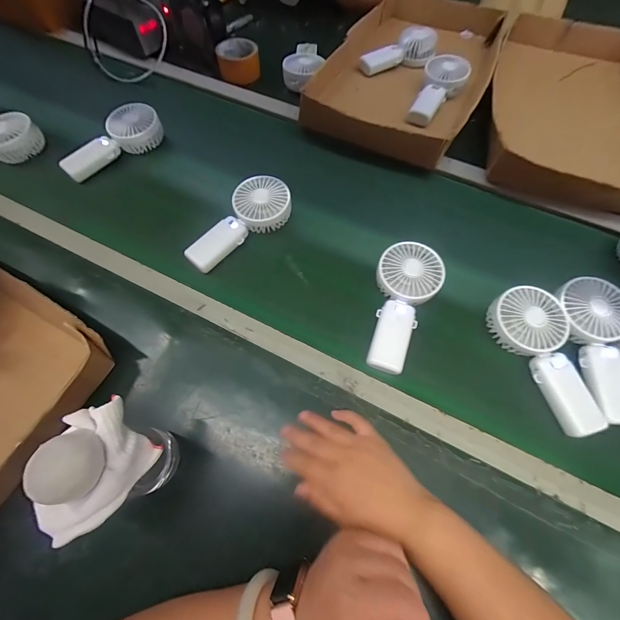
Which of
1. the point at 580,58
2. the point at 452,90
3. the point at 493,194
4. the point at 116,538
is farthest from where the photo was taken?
the point at 580,58

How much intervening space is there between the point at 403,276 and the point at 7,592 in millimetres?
526

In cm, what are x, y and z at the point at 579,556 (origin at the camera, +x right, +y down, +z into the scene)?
(26.9, 24.6, 30.6)

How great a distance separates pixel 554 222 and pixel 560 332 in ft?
0.790

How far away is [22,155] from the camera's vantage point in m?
0.547

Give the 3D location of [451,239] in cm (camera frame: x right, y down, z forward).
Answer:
(26.4, -13.2, 57.0)

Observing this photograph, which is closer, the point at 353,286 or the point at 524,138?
the point at 353,286

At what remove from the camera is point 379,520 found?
0.279 metres

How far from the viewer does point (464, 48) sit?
71.5 centimetres

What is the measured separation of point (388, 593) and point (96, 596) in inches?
11.19

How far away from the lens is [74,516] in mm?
216

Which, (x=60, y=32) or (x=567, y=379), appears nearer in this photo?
(x=567, y=379)

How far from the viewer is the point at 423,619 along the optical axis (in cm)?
21.1

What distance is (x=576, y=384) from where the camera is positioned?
36.7 cm

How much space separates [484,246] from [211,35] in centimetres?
67.7

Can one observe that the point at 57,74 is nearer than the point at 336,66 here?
No

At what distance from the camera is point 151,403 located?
1.208 ft

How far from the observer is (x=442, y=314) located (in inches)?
17.03

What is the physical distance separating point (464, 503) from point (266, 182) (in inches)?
19.36

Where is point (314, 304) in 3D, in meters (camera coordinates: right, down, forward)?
(0.007, -0.008, 0.462)

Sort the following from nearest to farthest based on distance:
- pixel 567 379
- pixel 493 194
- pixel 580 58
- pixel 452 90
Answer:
pixel 567 379
pixel 493 194
pixel 452 90
pixel 580 58

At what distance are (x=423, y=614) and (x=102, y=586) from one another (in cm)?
29.8

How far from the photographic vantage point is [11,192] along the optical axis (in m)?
0.550
